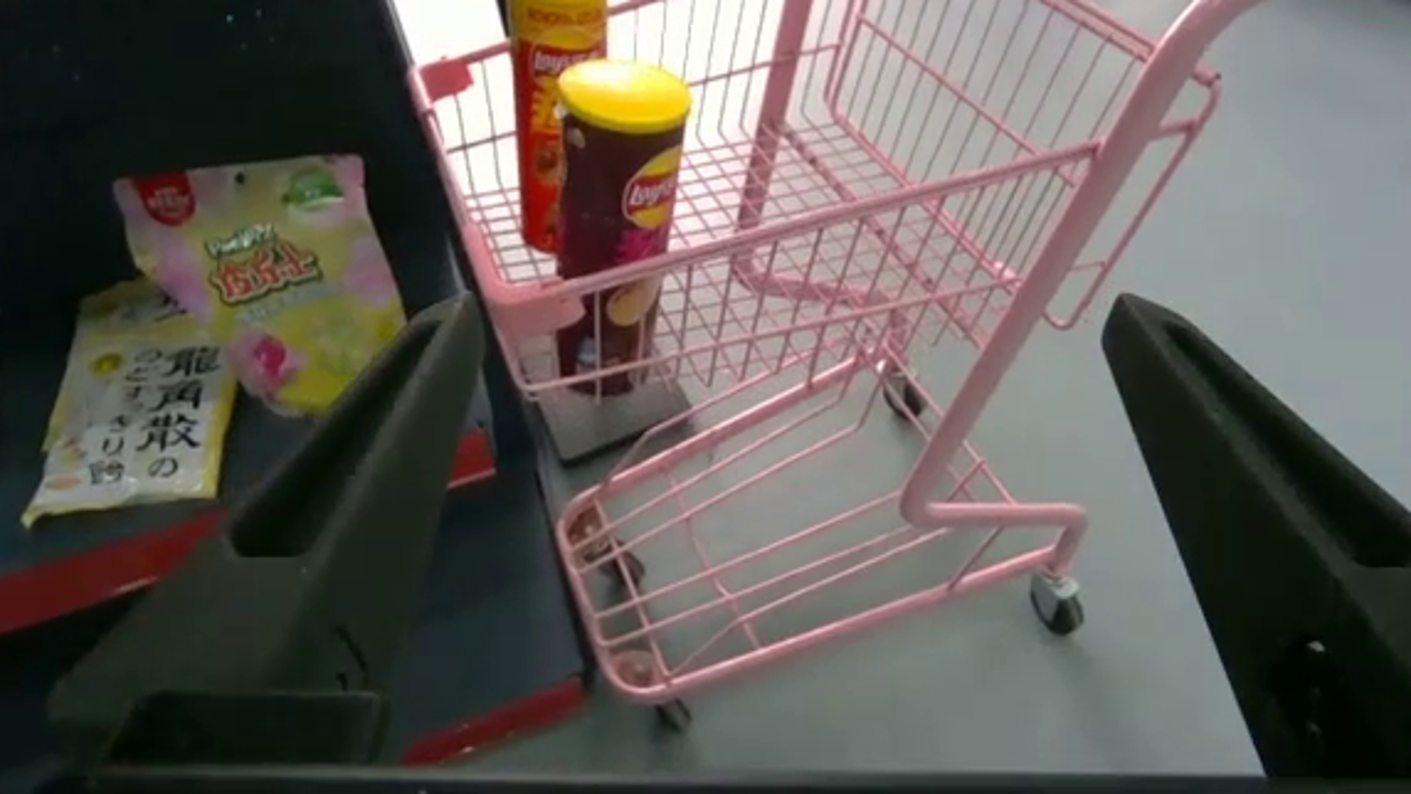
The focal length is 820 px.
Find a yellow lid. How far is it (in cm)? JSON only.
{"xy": [622, 94], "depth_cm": 41.6}
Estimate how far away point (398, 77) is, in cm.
74.4
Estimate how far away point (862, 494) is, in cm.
123.5
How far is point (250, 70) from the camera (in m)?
0.699
